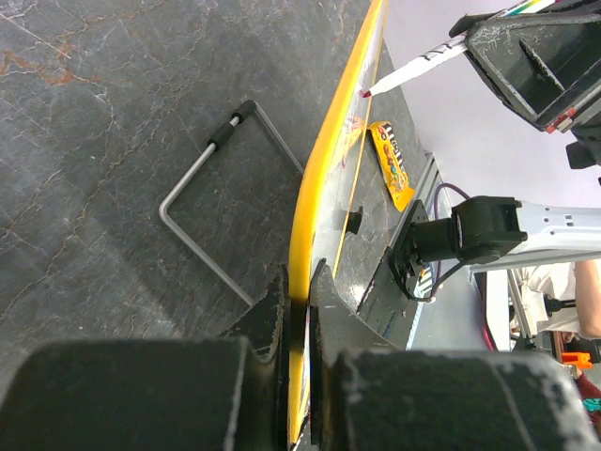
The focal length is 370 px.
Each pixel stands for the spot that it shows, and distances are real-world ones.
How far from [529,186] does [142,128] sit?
80.1 cm

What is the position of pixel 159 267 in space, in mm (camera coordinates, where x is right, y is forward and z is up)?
(-90, 225, -25)

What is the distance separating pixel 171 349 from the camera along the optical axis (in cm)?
3.2

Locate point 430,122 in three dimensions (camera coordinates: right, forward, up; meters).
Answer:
(0.261, 0.772, 0.218)

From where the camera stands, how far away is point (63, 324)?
177mm

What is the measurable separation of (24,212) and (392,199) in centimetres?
47.1

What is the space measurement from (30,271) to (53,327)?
2.9 centimetres

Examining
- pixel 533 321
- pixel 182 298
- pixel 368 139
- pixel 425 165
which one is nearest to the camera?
pixel 182 298

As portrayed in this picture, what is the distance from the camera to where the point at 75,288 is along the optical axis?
185 millimetres

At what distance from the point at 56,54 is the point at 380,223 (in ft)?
1.326

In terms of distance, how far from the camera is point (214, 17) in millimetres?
310

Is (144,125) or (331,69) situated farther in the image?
(331,69)

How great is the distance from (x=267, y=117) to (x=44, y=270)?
0.223 meters

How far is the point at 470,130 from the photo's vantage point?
0.755 m

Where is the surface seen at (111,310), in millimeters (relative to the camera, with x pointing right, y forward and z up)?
(-105, 197, -45)

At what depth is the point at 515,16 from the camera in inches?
8.57

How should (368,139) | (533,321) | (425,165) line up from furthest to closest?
(533,321), (425,165), (368,139)

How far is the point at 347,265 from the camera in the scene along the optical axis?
0.414 metres

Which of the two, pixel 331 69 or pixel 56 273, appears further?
pixel 331 69

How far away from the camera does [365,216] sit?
47.5 cm

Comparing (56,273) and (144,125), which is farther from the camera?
(144,125)

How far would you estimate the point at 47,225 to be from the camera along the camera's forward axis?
0.180m

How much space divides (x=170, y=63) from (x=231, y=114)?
0.060m
